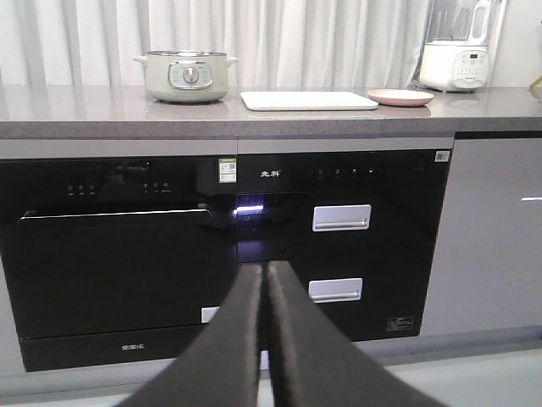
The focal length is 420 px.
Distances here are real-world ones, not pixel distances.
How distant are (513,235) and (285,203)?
28.32 inches

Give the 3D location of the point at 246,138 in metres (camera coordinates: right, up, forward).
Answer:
(-0.036, 0.115, 1.010)

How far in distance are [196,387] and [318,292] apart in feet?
3.925

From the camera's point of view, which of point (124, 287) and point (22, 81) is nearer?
point (124, 287)

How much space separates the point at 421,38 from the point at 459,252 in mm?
857

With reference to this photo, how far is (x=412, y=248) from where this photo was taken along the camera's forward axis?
48.53 inches

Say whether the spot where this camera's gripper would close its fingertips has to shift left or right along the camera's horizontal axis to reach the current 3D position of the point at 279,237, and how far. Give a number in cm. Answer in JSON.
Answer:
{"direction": "right", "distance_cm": 4.8}

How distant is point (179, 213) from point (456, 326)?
0.977m

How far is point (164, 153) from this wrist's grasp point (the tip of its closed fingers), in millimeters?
895

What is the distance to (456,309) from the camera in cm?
134.2

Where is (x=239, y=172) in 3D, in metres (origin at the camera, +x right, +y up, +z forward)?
(-0.054, 0.034, 1.036)

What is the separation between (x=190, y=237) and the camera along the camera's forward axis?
107.0cm

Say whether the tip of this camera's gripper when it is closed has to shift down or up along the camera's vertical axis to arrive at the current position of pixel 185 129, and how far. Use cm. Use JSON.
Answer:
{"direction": "up", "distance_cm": 16.1}

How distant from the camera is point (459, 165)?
1153 mm

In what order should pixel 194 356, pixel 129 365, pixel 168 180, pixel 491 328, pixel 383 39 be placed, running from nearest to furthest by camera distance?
pixel 194 356 → pixel 168 180 → pixel 129 365 → pixel 491 328 → pixel 383 39

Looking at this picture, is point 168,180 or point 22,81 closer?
point 168,180

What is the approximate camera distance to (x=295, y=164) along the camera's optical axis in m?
1.054

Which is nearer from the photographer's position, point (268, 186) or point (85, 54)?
point (268, 186)

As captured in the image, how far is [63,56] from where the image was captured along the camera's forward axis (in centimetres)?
146.0

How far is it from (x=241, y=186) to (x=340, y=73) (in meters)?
0.844

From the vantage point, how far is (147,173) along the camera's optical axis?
99.7 cm

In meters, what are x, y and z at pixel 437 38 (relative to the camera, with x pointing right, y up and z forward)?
(0.681, 0.571, 1.626)

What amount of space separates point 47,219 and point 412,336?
1130mm

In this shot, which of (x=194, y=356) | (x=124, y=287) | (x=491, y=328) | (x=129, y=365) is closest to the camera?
(x=194, y=356)

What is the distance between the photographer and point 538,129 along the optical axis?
113.4cm

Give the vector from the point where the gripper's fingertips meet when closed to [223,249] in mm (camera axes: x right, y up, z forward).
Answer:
(-97, -137, 980)

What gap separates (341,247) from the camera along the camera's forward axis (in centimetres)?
117.0
